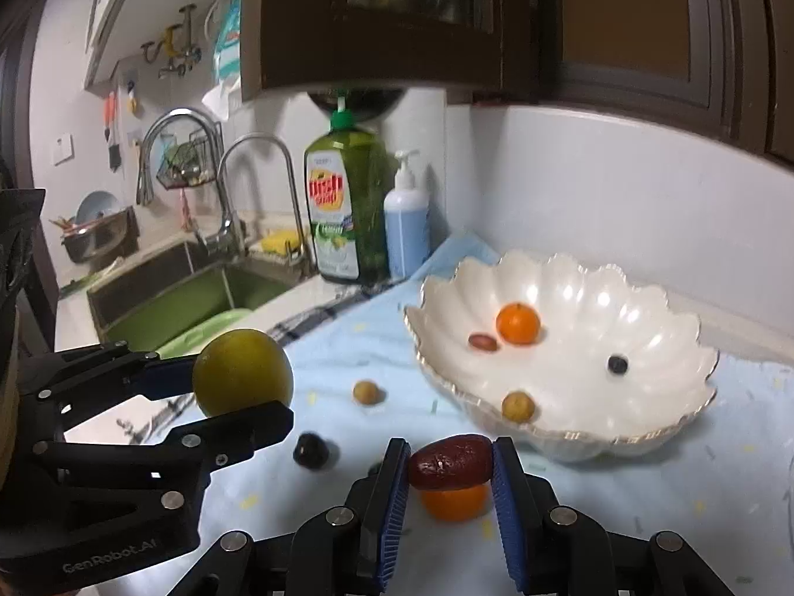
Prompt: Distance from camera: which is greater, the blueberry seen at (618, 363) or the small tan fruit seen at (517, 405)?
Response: Farther: the blueberry

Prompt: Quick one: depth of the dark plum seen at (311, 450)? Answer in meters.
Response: Looks like 0.247 m.

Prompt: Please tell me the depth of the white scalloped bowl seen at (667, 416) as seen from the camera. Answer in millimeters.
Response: 244 mm, roughly.

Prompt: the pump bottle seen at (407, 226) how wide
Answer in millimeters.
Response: Best guess: 58 mm.

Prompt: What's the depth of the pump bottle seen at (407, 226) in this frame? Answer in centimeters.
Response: I'd estimate 44.8 cm.

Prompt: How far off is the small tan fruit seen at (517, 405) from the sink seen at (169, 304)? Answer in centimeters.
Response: It's about 75.1 cm.

